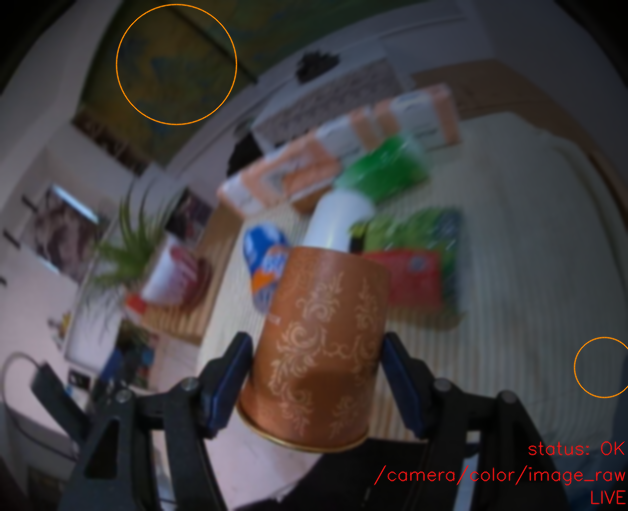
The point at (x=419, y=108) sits twenty-four centimetres from the camera.
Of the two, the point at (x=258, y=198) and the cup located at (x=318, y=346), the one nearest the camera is the cup located at (x=318, y=346).
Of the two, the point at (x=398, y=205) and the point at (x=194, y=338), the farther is the point at (x=194, y=338).
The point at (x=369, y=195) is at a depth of twenty-six centimetres.
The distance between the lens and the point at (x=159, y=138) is one hundred seventy-one centimetres.
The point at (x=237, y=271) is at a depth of forty-two centimetres.
